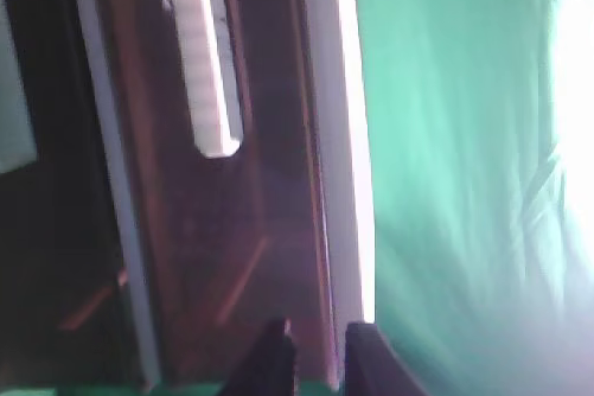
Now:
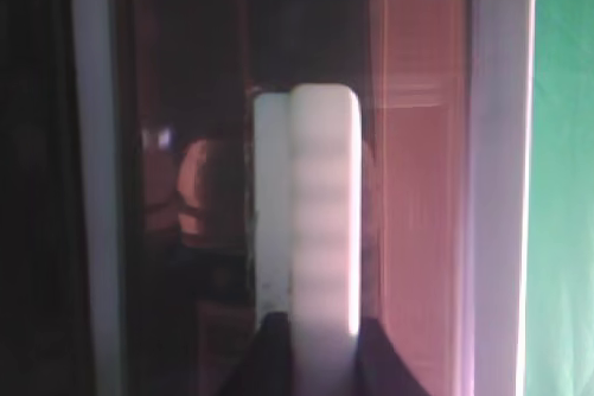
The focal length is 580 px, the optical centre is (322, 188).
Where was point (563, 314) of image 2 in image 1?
[507, 121]
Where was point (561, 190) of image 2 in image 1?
[498, 10]
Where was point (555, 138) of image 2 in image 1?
out of view
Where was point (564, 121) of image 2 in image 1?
out of view
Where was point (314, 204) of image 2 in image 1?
out of view
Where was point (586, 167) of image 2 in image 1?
out of view
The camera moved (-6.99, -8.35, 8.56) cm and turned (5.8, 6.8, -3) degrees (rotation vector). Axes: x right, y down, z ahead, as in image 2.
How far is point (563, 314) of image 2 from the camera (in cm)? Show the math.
Same point in image 1: (507, 121)
Lens distortion: small
Corrected for the turn = (507, 121) rotated by (-5.8, -6.8, 3) degrees = (434, 189)
Disparity in x = 434 − 563 = -129 px
Pixels from centre = 434 − 322 = 112 px
Depth = (focal length × move right − pixels from centre × move ahead) / disparity = (580 × (-6.99) − 112 × 8.56) / (-129) = (-4054.2 − 958.72) / (-129) = -5012.92 / (-129) = 38.9 cm
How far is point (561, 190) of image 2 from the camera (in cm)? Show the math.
Same point in image 1: (498, 10)
Lens distortion: small
Corrected for the turn = (498, 10) rotated by (-5.8, -6.8, 3) degrees = (429, 84)
Disparity in x = 429 − 561 = -132 px
Pixels from centre = 429 − 322 = 107 px
Depth = (focal length × move right − pixels from centre × move ahead) / disparity = (580 × (-6.99) − 107 × 8.56) / (-132) = (-4054.2 − 915.92) / (-132) = -4970.12 / (-132) = 37.7 cm
